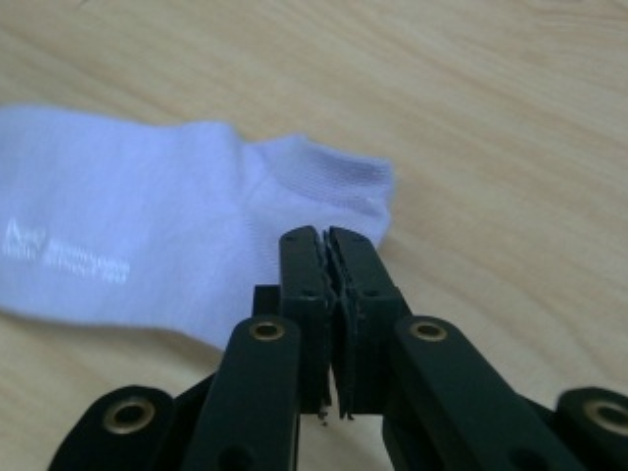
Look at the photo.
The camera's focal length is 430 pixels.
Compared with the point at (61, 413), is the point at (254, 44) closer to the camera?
No.
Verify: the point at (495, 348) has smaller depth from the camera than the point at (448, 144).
Yes.
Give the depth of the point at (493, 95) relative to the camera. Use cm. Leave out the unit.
17.8
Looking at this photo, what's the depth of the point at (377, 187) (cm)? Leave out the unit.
13.9
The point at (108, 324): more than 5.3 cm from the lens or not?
Yes.
